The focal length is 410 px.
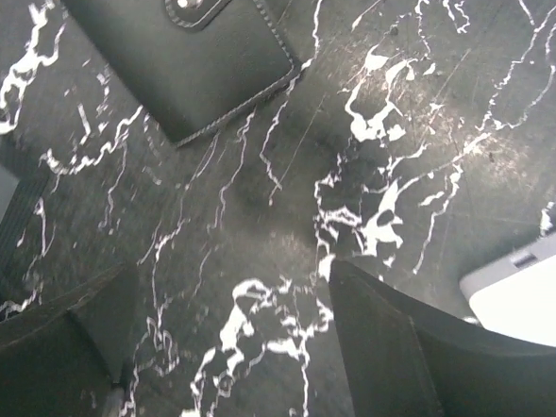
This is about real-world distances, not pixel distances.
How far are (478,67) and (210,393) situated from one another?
0.230 m

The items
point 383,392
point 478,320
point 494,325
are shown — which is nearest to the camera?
point 383,392

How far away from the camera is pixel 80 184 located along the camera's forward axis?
238 millimetres

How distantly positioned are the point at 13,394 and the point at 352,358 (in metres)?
0.089

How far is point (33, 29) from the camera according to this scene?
0.732 feet

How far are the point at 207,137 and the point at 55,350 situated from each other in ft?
0.507

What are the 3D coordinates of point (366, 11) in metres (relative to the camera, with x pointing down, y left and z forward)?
(-0.089, -0.040, 0.191)

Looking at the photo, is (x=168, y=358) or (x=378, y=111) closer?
(x=378, y=111)

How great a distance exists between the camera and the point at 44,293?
26.2 cm

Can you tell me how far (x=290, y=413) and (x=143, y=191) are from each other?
0.522ft

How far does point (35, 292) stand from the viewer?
0.866 ft

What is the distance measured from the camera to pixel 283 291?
0.228 meters

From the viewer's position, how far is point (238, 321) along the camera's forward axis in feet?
0.779

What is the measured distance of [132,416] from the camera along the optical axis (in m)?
0.270

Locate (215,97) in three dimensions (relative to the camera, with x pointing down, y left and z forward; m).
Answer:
(-0.053, 0.030, 0.194)

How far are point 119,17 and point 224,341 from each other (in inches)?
7.19

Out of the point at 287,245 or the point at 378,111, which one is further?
the point at 287,245

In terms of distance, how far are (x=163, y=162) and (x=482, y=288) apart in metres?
0.169

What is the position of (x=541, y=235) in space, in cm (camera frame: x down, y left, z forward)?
(1.2, -11.9, 19.7)

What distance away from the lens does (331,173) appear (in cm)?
20.9

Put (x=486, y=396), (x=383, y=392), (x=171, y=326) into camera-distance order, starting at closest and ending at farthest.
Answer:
1. (x=486, y=396)
2. (x=383, y=392)
3. (x=171, y=326)

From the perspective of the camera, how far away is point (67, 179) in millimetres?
240

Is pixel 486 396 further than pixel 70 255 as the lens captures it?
No
